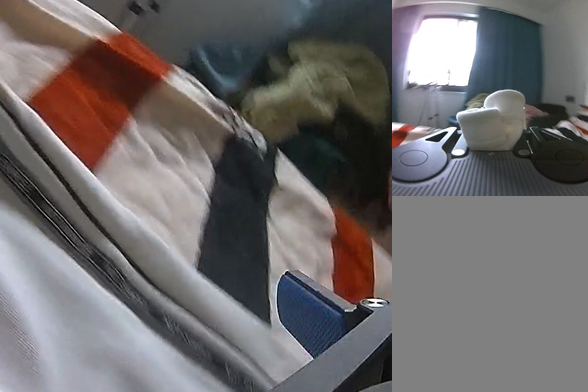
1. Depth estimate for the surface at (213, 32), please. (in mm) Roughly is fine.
1652 millimetres.
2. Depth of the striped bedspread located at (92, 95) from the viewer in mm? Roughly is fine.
479 millimetres.
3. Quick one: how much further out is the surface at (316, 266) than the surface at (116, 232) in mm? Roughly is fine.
274 millimetres.
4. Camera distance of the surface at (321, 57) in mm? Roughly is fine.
1483 millimetres.
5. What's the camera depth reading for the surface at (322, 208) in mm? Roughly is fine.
686 millimetres.
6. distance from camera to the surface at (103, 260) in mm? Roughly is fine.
296 millimetres.
